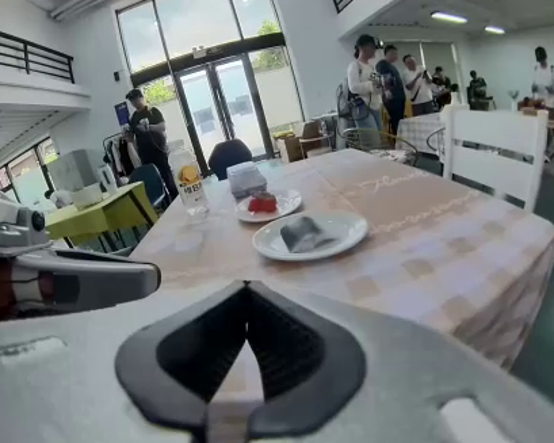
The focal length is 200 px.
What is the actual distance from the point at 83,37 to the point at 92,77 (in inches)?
41.19

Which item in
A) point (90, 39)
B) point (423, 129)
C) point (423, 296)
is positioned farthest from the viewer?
point (90, 39)

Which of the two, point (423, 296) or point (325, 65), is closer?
point (423, 296)

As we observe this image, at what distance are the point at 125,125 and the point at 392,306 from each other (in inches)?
184.65

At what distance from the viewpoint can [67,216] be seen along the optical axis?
0.975 metres

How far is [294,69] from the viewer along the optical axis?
11.570 ft

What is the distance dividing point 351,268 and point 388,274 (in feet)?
0.142

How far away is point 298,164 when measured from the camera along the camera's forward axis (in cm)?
70.2

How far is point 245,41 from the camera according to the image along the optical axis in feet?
10.215

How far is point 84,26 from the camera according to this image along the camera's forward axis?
187.3cm

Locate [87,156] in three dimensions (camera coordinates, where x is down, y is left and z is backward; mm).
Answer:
(-1216, 4068, -3131)

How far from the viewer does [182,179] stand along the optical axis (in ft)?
1.456

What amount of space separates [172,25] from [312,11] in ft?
9.990

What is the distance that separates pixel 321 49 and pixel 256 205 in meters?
4.724

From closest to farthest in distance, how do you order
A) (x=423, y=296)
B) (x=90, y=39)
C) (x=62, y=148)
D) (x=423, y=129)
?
1. (x=423, y=296)
2. (x=423, y=129)
3. (x=90, y=39)
4. (x=62, y=148)

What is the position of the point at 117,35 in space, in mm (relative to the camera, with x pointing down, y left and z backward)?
(-3636, 3205, -2264)

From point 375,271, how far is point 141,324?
11.42 inches

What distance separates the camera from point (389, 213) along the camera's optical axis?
0.333m

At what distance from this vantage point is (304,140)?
10.950 ft

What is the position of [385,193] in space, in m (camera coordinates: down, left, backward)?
(-0.051, -0.220, -0.395)

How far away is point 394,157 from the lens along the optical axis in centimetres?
130.1

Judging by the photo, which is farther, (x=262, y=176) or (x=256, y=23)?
(x=256, y=23)

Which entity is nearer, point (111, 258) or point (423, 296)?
point (111, 258)
